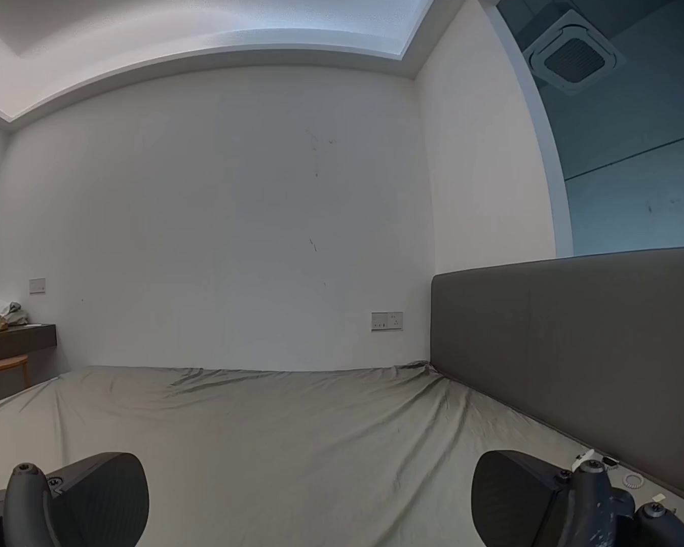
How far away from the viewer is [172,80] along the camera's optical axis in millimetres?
1457

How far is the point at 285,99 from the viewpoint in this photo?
5.140 feet

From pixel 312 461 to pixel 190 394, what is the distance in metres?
0.661

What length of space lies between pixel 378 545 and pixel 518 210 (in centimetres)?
111.8

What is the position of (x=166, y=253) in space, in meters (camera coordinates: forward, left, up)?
(1.361, 0.937, 0.134)

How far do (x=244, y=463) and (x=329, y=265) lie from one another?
3.588ft

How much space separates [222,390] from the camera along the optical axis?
1.054 metres

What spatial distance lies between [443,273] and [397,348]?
48.4 cm

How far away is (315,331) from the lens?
147.0 centimetres

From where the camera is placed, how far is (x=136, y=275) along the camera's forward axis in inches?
51.75

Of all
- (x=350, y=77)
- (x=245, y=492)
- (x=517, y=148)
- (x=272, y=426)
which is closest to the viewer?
(x=245, y=492)

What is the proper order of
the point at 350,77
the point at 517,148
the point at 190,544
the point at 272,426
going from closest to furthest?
1. the point at 190,544
2. the point at 272,426
3. the point at 517,148
4. the point at 350,77

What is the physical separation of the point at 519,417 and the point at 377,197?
1278 millimetres

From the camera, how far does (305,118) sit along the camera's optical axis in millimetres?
1573

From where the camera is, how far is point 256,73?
1558mm

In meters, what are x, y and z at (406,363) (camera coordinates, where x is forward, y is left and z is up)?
(1.542, -0.368, -0.499)

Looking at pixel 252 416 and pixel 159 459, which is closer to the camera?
pixel 159 459

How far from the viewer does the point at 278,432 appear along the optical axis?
731mm

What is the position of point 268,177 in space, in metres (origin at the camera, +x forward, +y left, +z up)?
(1.503, 0.389, 0.536)

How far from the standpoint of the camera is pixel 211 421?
29.94 inches

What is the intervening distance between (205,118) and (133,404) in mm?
1591

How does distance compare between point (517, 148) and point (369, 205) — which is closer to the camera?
point (517, 148)
